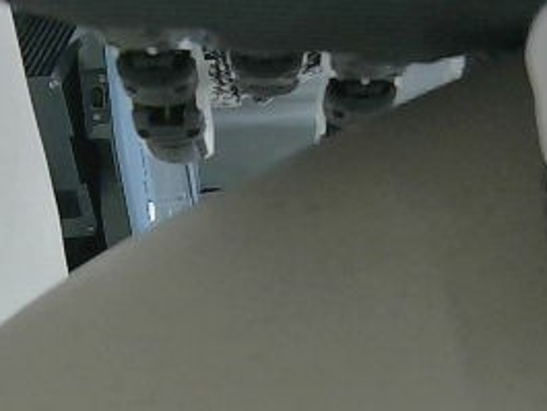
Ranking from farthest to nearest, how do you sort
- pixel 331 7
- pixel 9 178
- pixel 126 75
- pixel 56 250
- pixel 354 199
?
pixel 56 250, pixel 9 178, pixel 126 75, pixel 354 199, pixel 331 7

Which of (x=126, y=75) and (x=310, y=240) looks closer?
(x=310, y=240)

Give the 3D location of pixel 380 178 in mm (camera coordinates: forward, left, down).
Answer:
(112, -12, -3)

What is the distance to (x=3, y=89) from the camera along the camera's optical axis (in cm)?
45.8

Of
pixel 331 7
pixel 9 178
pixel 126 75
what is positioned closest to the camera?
pixel 331 7

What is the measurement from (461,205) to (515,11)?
24 mm

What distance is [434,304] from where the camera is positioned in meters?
0.105

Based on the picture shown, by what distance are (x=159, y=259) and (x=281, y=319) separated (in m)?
0.021

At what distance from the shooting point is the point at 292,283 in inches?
4.40

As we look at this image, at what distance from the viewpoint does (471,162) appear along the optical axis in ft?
0.353

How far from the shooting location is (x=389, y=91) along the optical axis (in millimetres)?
168

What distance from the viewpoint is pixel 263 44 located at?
0.097m

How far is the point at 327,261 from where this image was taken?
0.363 ft

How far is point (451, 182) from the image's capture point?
10.8 centimetres

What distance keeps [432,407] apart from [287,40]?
43 mm

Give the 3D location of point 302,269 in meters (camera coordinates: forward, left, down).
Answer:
(0.112, -0.003, 0.008)

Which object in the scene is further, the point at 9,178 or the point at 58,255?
the point at 58,255

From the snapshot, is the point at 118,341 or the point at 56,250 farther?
the point at 56,250

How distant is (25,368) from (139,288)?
0.021 meters

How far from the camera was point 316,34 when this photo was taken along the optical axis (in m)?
0.094

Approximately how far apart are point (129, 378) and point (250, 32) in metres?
0.049

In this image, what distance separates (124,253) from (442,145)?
4.7 centimetres

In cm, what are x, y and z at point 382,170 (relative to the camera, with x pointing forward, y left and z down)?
(11.2, -1.3, -0.4)
